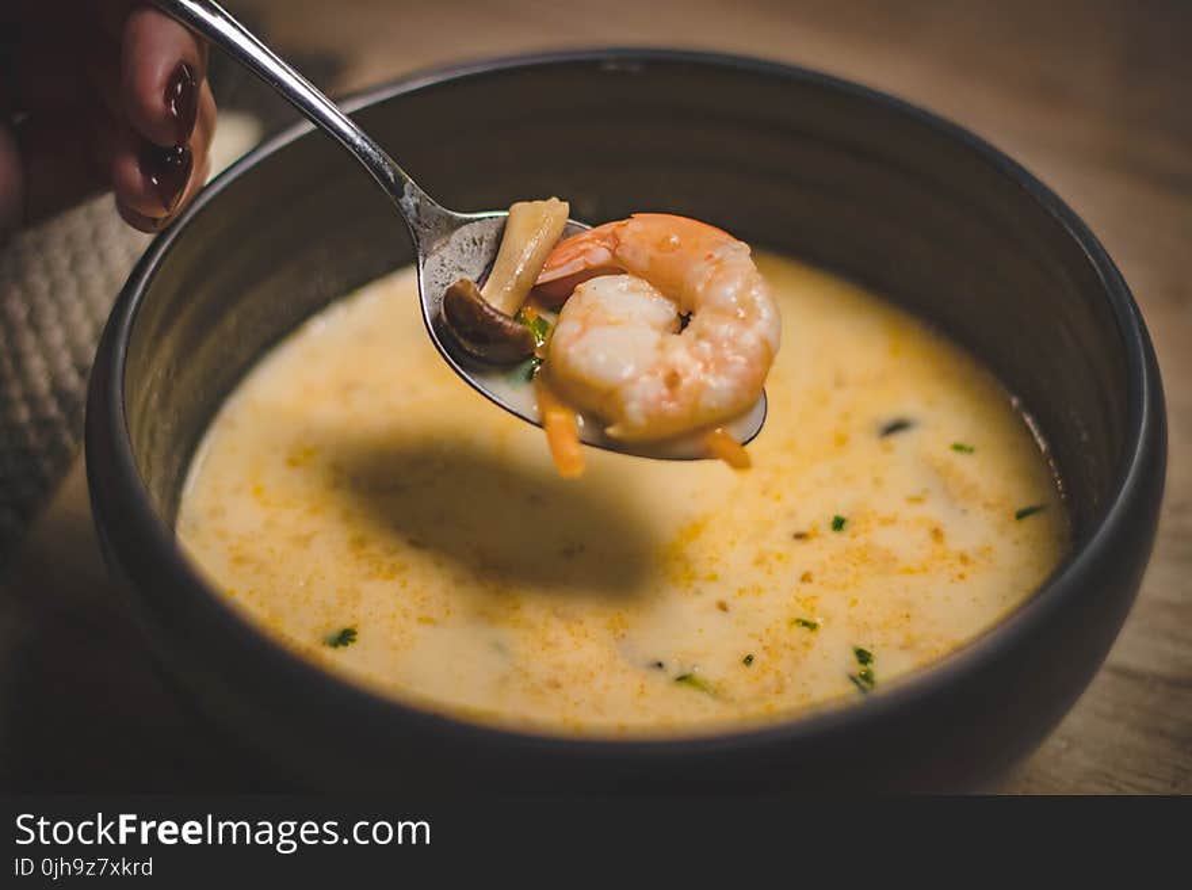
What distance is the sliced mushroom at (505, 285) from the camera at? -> 28.7 cm
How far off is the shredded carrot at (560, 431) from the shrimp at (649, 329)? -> 1.9 cm
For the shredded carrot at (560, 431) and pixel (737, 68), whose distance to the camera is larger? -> pixel (737, 68)
